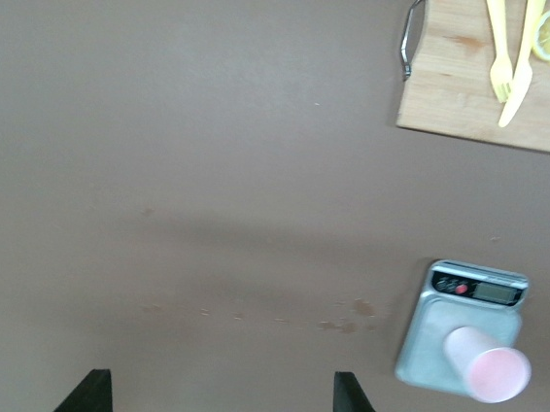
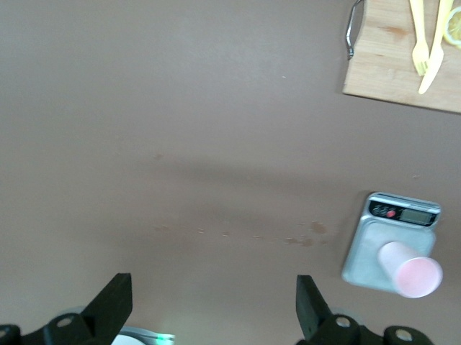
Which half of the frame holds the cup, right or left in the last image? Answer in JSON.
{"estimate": "right"}

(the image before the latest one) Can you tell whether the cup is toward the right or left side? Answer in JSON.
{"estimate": "right"}

